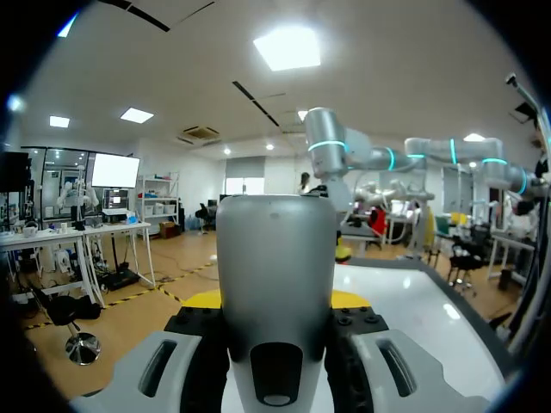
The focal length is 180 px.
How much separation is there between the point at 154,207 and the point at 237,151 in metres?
2.849

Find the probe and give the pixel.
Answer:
(275, 285)

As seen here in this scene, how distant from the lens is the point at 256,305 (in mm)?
68

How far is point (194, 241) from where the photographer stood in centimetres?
384.2

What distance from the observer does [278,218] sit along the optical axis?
6.8cm

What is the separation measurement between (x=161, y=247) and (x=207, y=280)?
1.794 metres

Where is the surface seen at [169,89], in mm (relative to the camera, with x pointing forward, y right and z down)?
(1840, -1621, -1816)

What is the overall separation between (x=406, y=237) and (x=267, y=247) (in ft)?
16.875

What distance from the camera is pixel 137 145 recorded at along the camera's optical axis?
3.429m

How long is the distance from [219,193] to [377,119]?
16.826ft

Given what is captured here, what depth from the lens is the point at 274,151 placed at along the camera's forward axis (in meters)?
5.126

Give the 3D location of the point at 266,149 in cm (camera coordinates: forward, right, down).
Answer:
(497.2, -38.2, -181.0)

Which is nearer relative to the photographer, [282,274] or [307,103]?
[282,274]

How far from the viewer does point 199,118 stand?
2.991 meters

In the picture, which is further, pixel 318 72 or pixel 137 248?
pixel 137 248

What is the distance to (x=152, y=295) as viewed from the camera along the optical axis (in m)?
1.425

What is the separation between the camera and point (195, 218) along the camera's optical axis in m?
5.191

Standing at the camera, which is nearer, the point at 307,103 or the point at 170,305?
the point at 170,305
